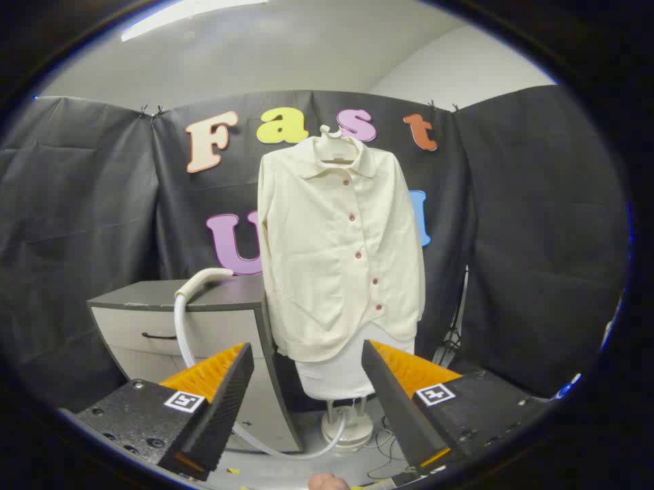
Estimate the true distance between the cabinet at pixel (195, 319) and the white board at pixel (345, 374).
40.1 cm

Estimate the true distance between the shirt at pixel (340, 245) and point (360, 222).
8.3 cm

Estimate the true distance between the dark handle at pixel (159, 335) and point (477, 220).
145.8 cm

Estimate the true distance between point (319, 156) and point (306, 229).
23.2 cm

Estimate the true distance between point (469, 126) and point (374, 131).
62.6 cm

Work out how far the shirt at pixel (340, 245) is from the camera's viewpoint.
53.9 cm

